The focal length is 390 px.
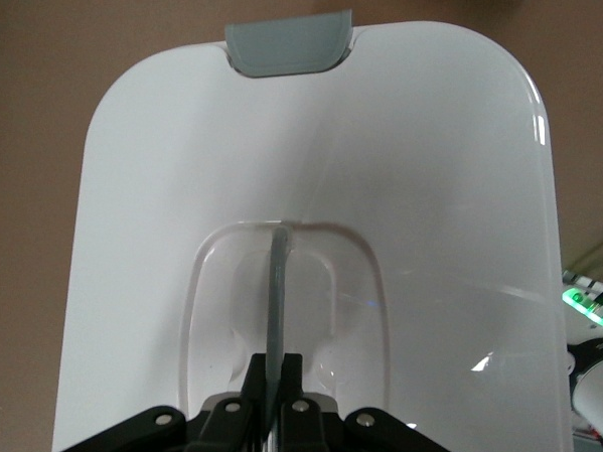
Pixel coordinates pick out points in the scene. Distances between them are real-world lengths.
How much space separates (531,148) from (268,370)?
0.466 feet

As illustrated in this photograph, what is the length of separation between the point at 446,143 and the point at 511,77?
38 millimetres

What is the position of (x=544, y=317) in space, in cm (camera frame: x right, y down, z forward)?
(10.1, 3.8, 16.1)

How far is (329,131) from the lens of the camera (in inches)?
7.37

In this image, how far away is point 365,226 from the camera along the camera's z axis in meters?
0.19

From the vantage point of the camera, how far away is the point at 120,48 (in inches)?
17.18

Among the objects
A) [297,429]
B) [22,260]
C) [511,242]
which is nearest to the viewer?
[297,429]

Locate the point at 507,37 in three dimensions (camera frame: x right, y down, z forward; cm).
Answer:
(25.8, -23.5, 48.6)

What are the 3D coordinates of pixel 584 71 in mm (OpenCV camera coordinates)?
(372, -202, 512)

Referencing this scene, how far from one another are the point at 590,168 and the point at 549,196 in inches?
20.01

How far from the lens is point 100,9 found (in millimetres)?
421

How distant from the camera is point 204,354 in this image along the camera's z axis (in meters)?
0.18

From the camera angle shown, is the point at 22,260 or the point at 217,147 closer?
the point at 217,147

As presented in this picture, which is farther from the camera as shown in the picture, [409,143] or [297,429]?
[409,143]

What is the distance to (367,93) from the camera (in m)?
0.18

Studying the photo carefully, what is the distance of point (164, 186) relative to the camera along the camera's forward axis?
188 mm

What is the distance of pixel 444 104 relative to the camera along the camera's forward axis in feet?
0.57

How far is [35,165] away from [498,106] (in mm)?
506

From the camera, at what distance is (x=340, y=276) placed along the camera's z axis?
18.6 cm

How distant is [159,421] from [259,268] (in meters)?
0.09

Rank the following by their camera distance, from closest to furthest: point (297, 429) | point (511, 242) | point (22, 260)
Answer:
point (297, 429) < point (511, 242) < point (22, 260)

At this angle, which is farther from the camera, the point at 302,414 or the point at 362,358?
the point at 362,358

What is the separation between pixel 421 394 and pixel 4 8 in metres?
0.53
